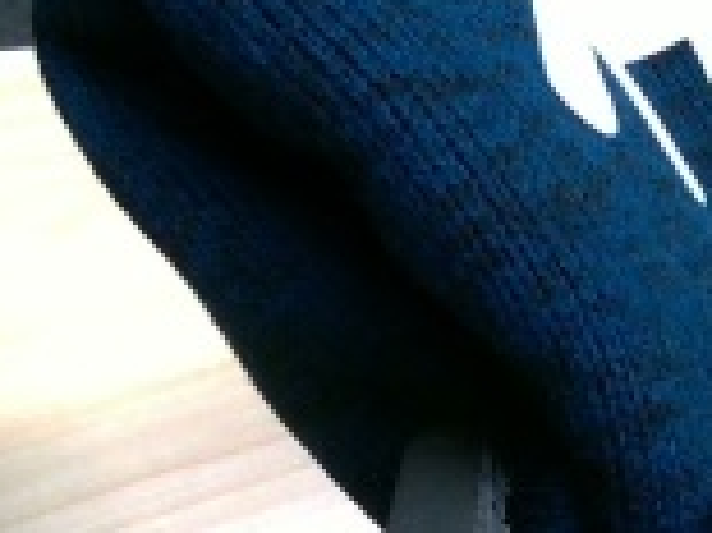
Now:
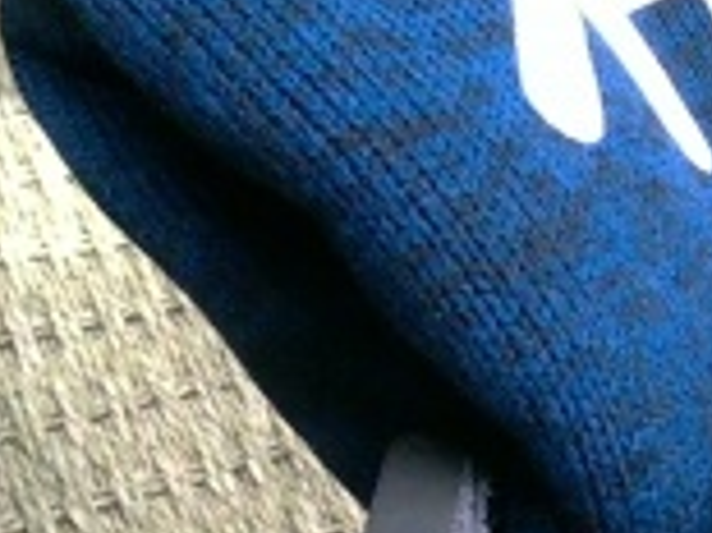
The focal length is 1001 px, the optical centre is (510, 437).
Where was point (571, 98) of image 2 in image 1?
moved
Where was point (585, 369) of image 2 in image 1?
moved
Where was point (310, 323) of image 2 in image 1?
moved
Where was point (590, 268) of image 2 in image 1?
moved
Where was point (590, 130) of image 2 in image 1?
moved
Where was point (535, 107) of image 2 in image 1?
moved
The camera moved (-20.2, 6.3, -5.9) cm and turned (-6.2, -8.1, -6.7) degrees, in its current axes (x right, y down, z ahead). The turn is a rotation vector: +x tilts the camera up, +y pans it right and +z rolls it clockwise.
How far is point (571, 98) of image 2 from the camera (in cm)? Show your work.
Same point in image 1: it moved, so can't triangulate
Depth by eye: about 9.2 cm
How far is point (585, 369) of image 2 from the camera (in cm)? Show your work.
Same point in image 1: it moved, so can't triangulate
Depth by eye: about 8.6 cm
